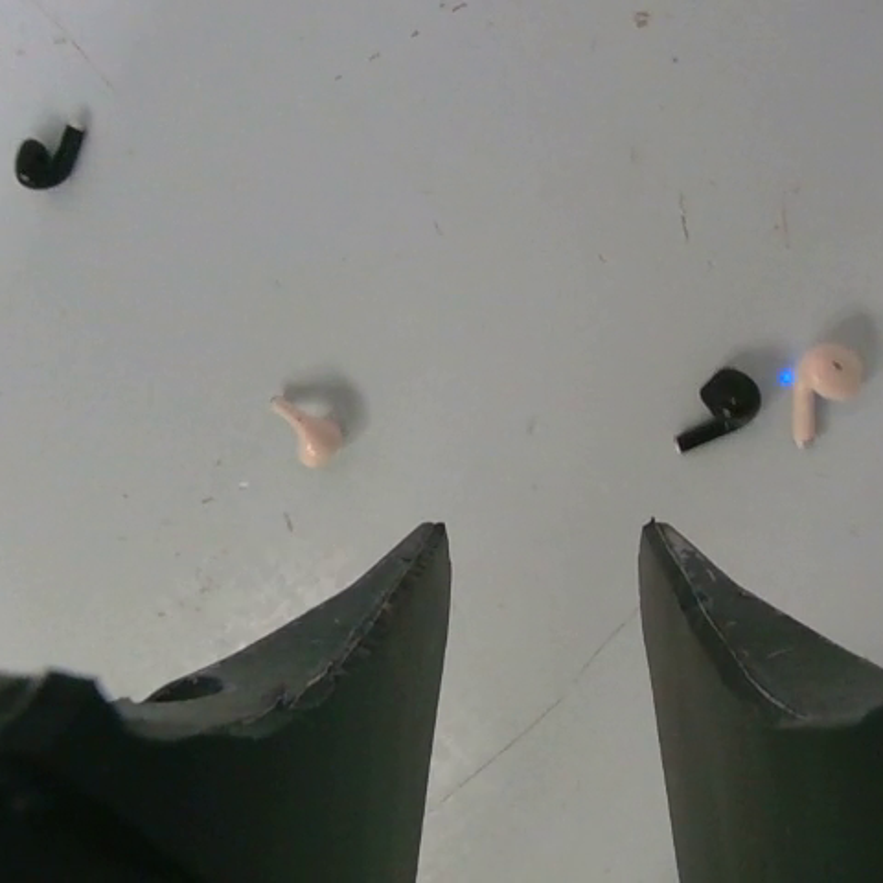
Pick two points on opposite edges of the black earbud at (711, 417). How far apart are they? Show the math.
Physical size ≈ 3.0 cm
Opposite edges: (680, 450), (750, 379)
Apparent size = sqrt((750 - 680)^2 + (450 - 379)^2) = 100 px
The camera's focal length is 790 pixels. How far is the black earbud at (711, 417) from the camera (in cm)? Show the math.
Depth = focal length * physical size / apparent size = 790 * 3.0 / 100 = 23.7 cm
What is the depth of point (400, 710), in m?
0.093
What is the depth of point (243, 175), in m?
0.275
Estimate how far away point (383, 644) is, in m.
0.088
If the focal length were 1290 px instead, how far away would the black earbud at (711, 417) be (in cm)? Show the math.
Depth = focal length * physical size / apparent size = 1290 * 3.0 / 100 = 38.7 cm
